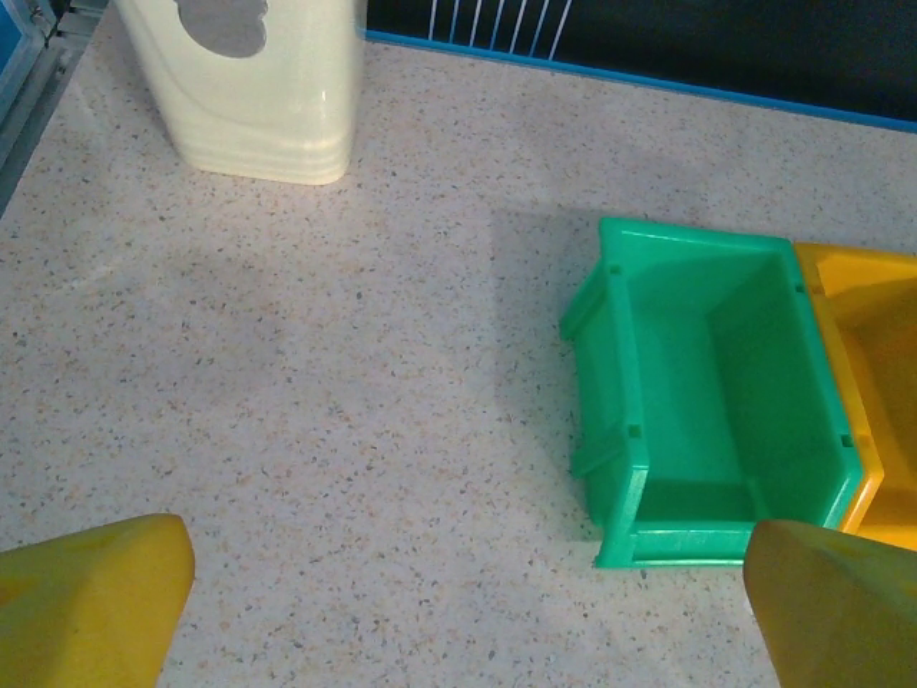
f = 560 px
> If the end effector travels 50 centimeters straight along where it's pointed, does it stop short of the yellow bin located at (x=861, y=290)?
no
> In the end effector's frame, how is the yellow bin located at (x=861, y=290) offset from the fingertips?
right: 255 millimeters; down: 59 millimeters; forward: 272 millimeters
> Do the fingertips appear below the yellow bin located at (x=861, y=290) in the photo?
yes
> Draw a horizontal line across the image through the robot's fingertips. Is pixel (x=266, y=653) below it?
yes
